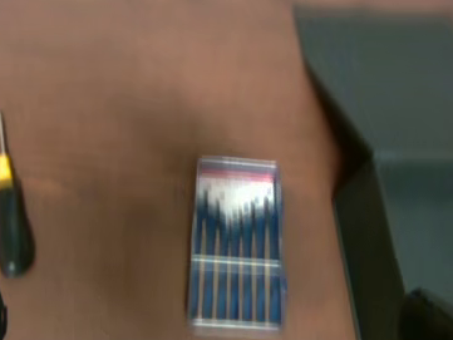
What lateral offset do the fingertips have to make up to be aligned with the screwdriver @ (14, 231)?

Left by 140 mm.

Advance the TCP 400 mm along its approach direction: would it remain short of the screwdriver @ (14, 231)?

No.

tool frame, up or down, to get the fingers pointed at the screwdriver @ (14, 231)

Down.

